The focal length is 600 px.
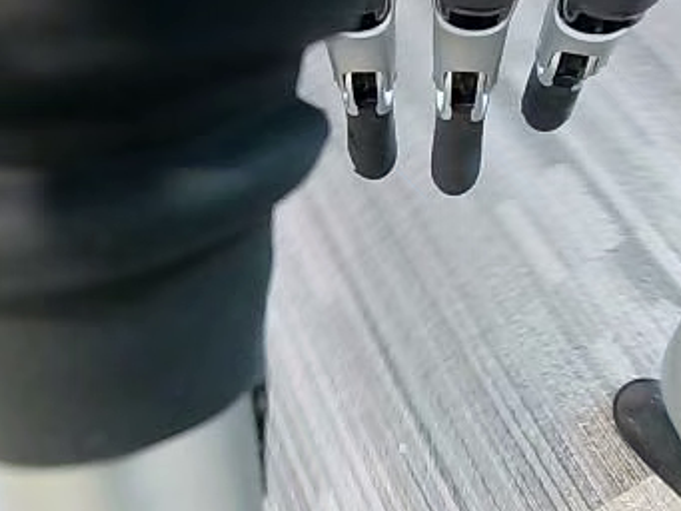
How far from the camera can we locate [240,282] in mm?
62

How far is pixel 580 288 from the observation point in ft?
1.749

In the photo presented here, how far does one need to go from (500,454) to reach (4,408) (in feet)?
1.743

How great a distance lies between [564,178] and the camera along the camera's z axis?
56.5 cm

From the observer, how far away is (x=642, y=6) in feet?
0.307

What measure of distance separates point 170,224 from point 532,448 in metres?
0.530

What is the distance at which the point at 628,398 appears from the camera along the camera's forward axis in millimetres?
494

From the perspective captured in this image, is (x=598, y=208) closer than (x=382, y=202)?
Yes

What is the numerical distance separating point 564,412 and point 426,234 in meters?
0.211

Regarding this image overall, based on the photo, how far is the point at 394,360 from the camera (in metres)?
0.595

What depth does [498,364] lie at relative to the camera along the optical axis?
0.550 metres

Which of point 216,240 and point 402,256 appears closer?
point 216,240

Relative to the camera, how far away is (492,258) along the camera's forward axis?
22.65 inches

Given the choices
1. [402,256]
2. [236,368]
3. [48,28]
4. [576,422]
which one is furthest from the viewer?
[402,256]

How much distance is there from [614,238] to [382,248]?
229 mm

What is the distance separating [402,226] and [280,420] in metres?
0.230

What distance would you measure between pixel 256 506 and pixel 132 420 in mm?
24

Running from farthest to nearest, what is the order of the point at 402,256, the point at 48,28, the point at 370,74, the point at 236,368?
the point at 402,256 → the point at 370,74 → the point at 236,368 → the point at 48,28

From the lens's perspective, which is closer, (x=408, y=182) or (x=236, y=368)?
(x=236, y=368)

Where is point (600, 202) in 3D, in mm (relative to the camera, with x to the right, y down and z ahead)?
(246, -50, 545)

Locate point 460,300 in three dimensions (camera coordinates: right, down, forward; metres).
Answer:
(0.116, 0.043, 0.580)

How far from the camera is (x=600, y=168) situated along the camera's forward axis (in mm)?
554

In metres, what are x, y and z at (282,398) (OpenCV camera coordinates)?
(-0.057, 0.143, 0.642)
